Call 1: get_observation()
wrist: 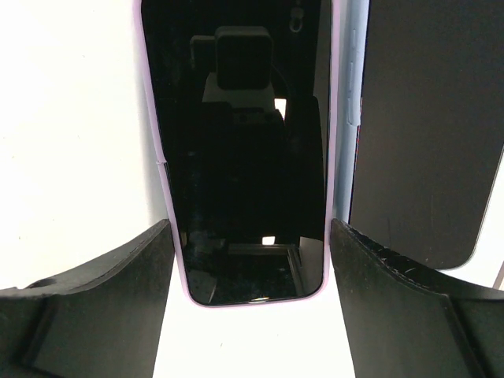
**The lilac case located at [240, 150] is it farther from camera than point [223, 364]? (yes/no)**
No

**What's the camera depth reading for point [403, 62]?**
127 mm

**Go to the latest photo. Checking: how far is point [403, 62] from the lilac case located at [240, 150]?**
77 mm

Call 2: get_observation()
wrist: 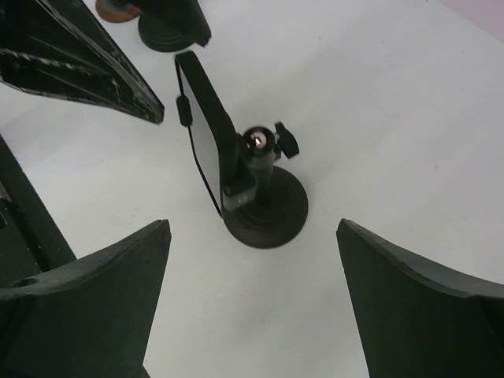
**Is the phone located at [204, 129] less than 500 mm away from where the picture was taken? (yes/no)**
Yes

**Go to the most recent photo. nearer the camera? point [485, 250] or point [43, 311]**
Point [43, 311]

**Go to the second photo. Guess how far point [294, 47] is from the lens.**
500 mm

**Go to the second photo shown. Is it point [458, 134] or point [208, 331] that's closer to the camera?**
Point [208, 331]

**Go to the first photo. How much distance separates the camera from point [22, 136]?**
134 mm

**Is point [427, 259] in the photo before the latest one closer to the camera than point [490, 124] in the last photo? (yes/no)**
Yes

